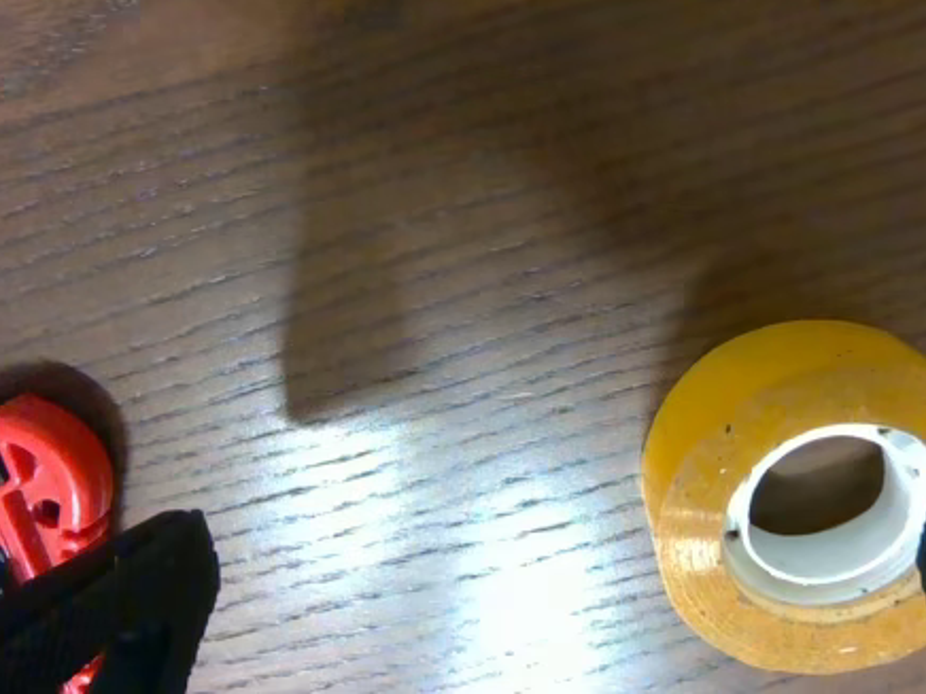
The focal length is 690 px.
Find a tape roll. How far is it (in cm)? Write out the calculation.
Position in the image: (806, 601)
Endpoints: (707, 641), (922, 356)
Size in the image = √((922 − 707)² + (641 − 356)²) = 357 px
True size ≈ 5.5 cm
Depth = focal length × true size ÷ size in the image = 690 × 5.5 ÷ 357 = 10.6 cm
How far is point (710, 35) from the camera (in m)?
0.099
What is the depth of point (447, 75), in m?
0.101
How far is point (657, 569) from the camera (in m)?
0.126
